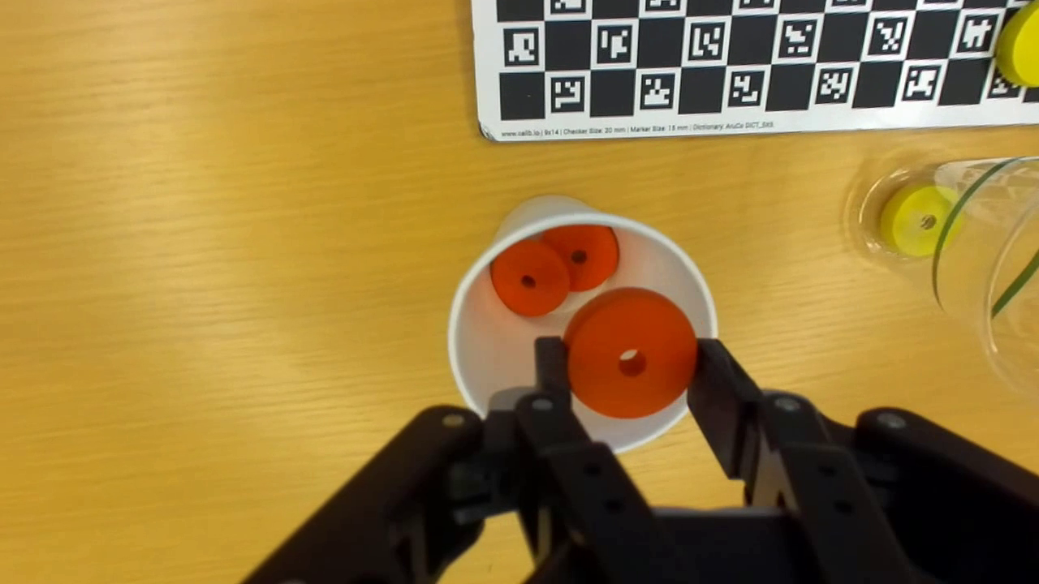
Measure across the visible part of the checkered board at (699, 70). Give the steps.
Real size: about 23.4 cm
Edge pixels: (476, 70), (997, 70)
Size in pixels = 997 - 476 = 521 px
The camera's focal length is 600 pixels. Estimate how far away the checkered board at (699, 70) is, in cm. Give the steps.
Distance from the camera = focal length * real size / size in pixels = 600 * 23.4 / 521 = 26.9 cm
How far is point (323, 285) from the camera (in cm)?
30.0
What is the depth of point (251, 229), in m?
0.29
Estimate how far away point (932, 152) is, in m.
0.29
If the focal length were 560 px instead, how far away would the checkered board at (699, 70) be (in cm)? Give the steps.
Distance from the camera = focal length * real size / size in pixels = 560 * 23.4 / 521 = 25.2 cm
